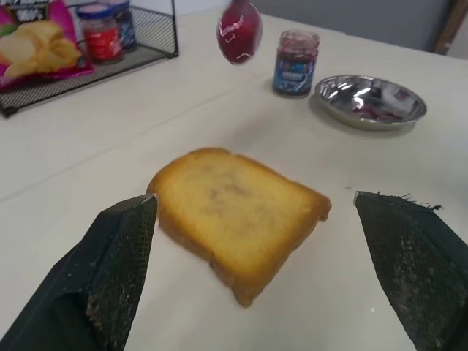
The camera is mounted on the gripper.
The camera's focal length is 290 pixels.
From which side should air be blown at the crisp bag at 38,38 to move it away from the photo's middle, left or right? right
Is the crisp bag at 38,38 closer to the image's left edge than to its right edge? yes
